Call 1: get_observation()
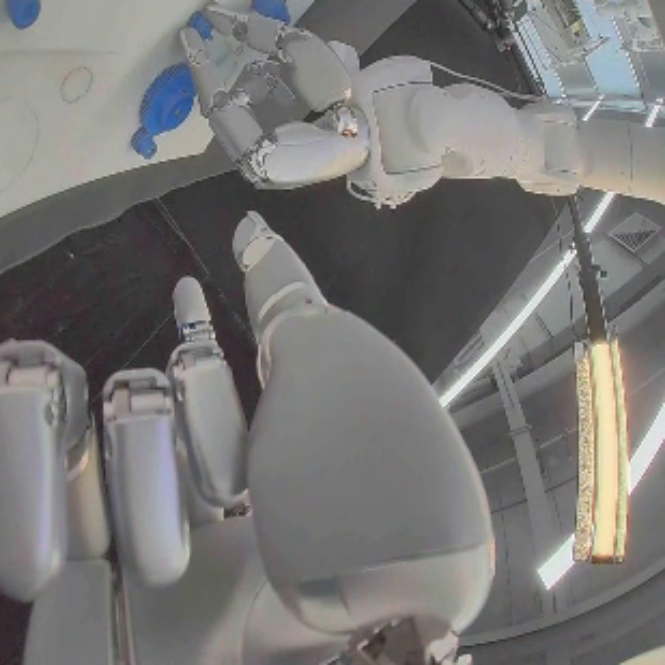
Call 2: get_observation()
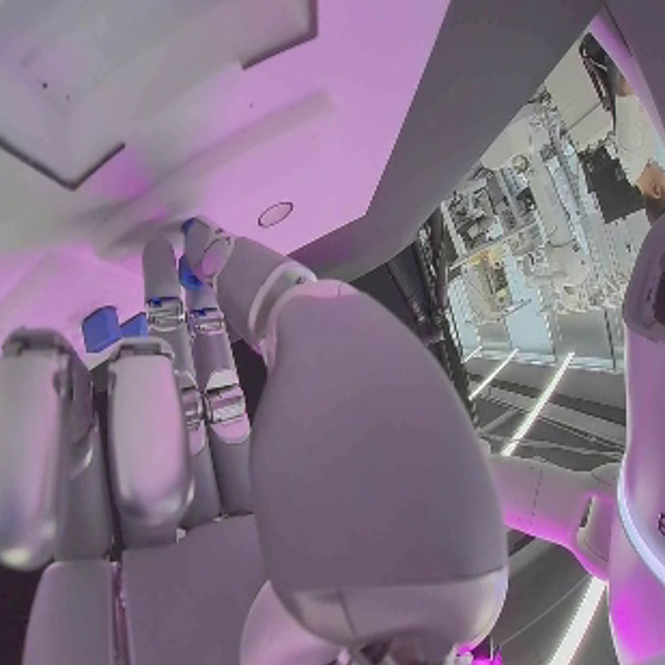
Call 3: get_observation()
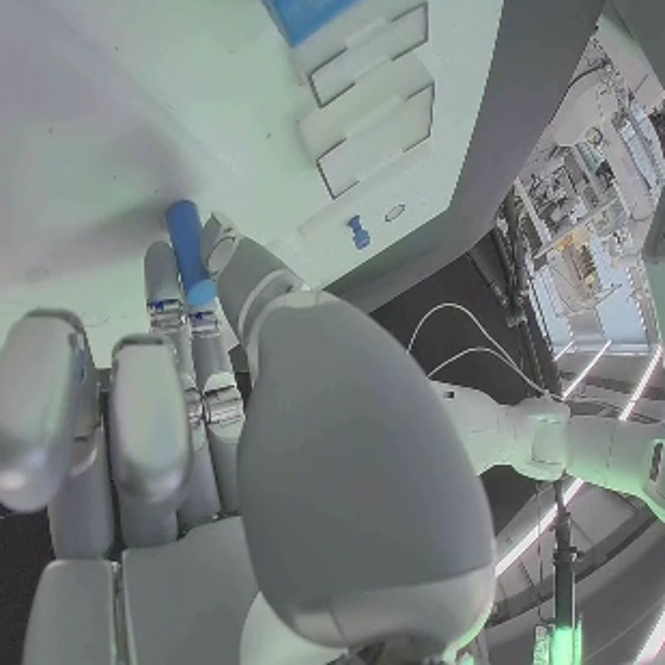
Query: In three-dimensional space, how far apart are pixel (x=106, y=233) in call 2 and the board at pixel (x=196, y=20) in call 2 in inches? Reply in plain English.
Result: It comes to 3.5 inches.
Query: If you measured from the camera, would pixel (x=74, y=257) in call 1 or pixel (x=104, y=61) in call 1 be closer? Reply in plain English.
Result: The closer one is pixel (x=104, y=61) in call 1.
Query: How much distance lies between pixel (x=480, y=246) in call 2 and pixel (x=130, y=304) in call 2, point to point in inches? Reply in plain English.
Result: Approximately 136.1 inches.
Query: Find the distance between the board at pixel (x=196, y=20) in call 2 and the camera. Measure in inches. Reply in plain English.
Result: Estimated at 1.5 inches.
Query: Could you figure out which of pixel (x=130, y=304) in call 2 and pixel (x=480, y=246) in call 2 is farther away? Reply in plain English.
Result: It would be pixel (x=480, y=246) in call 2.
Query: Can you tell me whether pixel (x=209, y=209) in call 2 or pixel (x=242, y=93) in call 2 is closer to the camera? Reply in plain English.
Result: Pixel (x=242, y=93) in call 2 is closest.
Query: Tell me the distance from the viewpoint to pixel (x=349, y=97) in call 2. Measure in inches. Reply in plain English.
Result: The camera is 4.3 inches from pixel (x=349, y=97) in call 2.
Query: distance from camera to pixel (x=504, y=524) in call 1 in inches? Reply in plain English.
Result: Close to 76.4 inches.
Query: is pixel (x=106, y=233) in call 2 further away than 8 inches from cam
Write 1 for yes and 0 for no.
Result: 0
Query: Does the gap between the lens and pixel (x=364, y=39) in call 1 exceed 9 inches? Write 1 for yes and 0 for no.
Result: 1
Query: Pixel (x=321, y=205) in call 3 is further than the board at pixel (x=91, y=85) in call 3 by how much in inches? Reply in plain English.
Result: 5.7 inches.
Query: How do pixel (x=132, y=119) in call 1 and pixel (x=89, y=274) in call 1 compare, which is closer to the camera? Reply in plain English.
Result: Pixel (x=132, y=119) in call 1, it seems.
